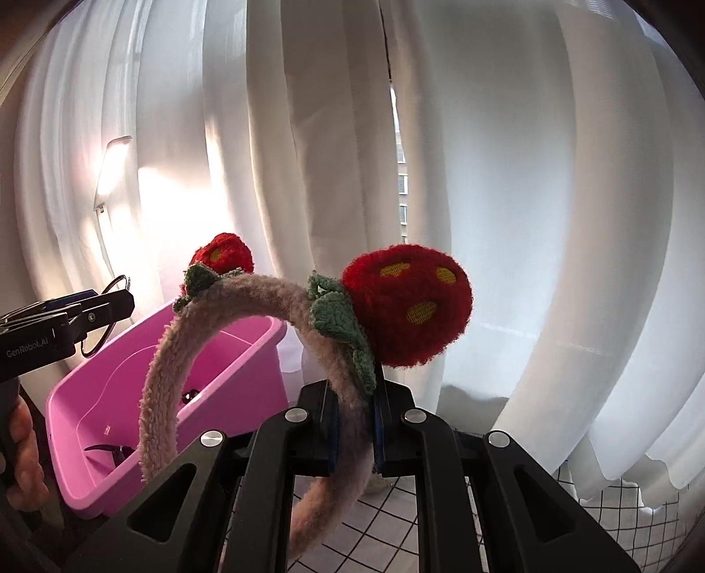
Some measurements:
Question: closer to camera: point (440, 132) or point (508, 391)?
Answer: point (440, 132)

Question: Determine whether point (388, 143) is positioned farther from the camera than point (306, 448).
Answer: yes

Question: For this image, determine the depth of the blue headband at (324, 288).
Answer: I can't spot any blue headband.

